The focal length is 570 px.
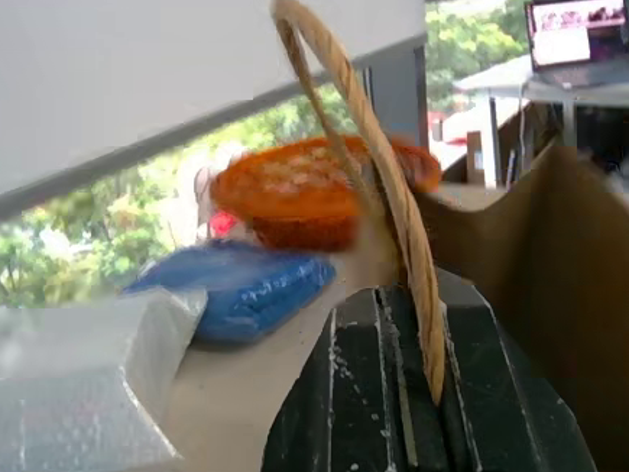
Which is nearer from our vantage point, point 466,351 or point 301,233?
point 466,351

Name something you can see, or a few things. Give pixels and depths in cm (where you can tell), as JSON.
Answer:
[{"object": "clear plastic pouch", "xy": [42, 407]}, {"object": "orange basket", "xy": [315, 190], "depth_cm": 73.3}, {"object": "blue bag", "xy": [236, 293], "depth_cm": 47.6}]

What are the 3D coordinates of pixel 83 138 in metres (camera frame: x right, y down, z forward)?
(-0.279, -0.118, 0.710)

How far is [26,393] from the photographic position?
37.0 centimetres

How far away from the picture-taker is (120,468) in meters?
0.362

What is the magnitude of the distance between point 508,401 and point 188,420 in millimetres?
407

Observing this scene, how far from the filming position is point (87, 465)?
361mm

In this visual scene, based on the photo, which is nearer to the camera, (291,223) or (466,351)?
(466,351)

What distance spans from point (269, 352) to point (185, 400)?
80 millimetres

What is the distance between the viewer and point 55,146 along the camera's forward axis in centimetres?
68.1

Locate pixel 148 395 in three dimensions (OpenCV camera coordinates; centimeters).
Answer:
(-11.6, 11.2, 40.2)

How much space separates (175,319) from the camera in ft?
1.528

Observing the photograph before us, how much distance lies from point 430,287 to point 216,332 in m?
0.423

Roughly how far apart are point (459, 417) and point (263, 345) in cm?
45.3

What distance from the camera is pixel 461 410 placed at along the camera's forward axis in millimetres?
59

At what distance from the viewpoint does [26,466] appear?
36.1 cm

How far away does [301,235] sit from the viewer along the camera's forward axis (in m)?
0.590

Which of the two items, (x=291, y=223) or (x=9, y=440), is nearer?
(x=9, y=440)
